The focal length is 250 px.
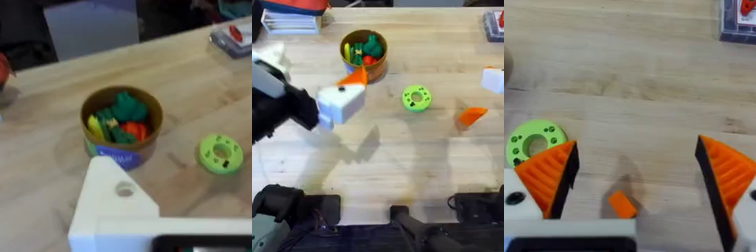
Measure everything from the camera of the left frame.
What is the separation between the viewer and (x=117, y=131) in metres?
0.430

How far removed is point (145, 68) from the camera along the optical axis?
26.09 inches

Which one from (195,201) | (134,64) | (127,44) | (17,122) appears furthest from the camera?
(127,44)

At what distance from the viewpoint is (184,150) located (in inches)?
19.71

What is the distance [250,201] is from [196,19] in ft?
6.401

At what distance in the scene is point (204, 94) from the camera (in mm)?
610

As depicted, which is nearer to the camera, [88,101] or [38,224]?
[38,224]

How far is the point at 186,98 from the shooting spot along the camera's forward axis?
59.8 cm

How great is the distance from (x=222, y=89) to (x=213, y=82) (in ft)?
0.114

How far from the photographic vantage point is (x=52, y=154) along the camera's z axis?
18.95 inches

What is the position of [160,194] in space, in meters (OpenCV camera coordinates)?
(0.060, 0.118, 0.437)

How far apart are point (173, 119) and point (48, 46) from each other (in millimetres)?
1040

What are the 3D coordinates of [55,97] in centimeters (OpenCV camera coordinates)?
(-15.0, -6.1, 57.5)

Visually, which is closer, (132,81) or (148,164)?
(148,164)

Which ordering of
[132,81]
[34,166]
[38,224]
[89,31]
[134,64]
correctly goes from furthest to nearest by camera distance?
[89,31] → [134,64] → [132,81] → [34,166] → [38,224]

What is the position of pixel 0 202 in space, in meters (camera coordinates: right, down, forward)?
(-0.192, 0.119, 0.420)

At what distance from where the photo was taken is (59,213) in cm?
41.1

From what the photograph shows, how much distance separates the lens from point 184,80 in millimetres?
641

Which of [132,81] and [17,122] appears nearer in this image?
[17,122]

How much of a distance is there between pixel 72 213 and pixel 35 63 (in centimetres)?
124.4

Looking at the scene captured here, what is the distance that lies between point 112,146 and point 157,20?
2.279 meters

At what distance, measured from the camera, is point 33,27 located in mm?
1347

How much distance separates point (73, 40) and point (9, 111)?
1134 mm
